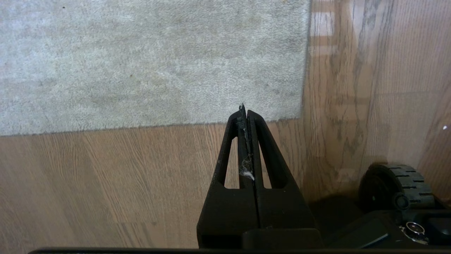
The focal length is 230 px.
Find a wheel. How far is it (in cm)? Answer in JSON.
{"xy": [389, 180], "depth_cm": 44.8}
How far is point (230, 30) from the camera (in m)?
0.405
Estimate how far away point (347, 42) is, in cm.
41.8
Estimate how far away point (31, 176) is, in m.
0.593
